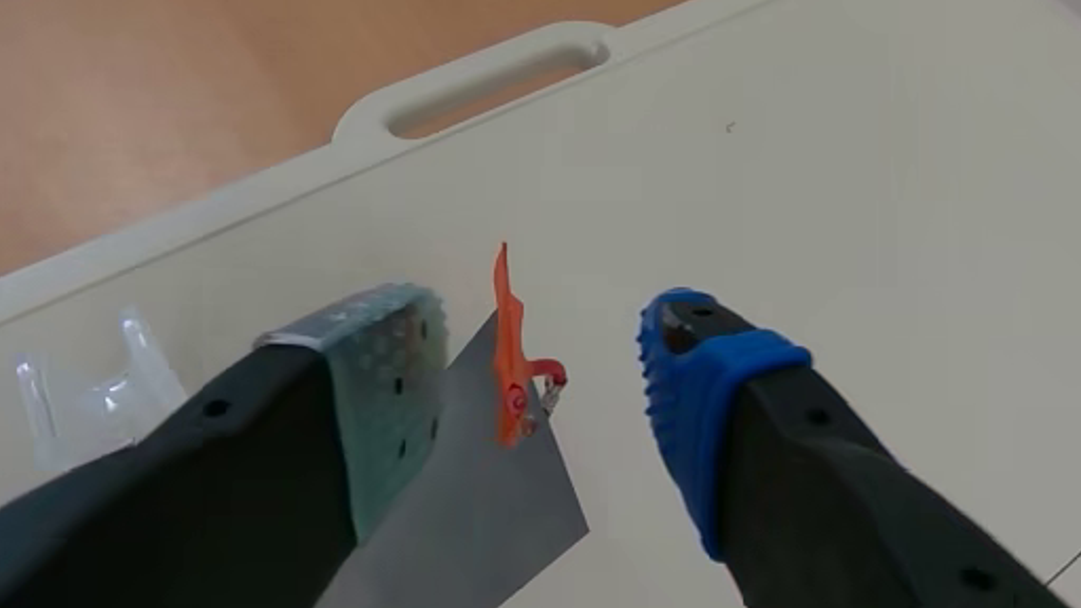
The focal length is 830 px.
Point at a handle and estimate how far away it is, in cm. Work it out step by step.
Position in the image: (577, 43)
Edges: (337, 128), (613, 30)
Apparent size = sqrt((613 - 337)**2 + (128 - 30)**2) = 293 px
Actual size ~ 12.5 cm
Distance from the camera = focal length * actual size / apparent size = 830 * 12.5 / 293 = 35.4 cm
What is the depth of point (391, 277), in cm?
28.6
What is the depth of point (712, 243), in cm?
30.7
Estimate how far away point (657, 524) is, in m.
0.251
